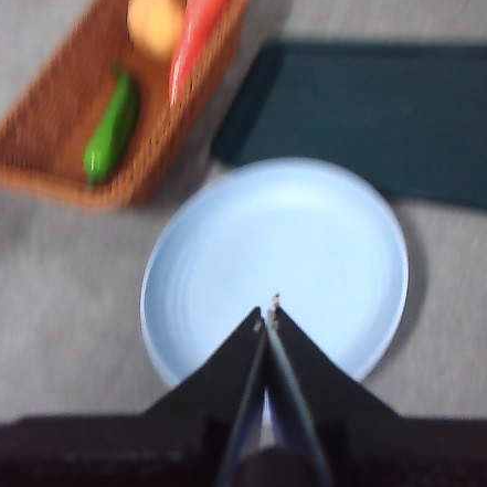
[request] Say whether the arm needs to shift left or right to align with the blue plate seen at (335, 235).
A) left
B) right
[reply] B)
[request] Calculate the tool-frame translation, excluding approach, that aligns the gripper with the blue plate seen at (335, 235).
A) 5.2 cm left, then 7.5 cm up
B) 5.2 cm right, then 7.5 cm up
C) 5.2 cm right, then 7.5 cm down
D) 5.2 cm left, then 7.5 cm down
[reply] C)
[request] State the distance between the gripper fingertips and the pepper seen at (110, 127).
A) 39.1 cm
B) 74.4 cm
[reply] A)
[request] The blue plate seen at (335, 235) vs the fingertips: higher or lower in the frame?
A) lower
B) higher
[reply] B)
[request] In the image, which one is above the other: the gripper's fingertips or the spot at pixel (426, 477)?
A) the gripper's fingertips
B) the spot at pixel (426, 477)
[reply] A)
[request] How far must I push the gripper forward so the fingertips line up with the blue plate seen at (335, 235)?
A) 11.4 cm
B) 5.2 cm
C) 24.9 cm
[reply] C)
